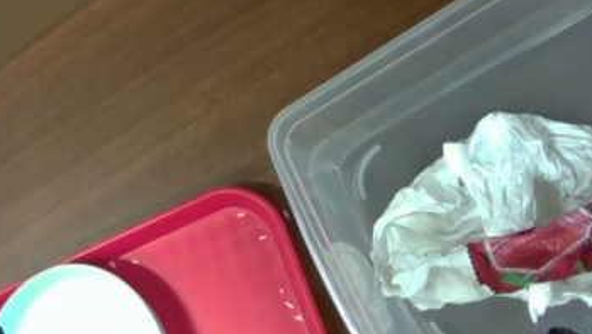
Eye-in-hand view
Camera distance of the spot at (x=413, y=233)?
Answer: 13.7 inches
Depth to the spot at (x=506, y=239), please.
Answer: 11.9 inches
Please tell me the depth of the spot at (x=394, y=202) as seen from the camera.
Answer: 13.9 inches
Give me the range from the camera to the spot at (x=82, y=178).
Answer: 18.5 inches
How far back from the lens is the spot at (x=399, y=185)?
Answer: 14.9 inches
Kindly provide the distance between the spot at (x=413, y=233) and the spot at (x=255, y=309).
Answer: 5.1 inches
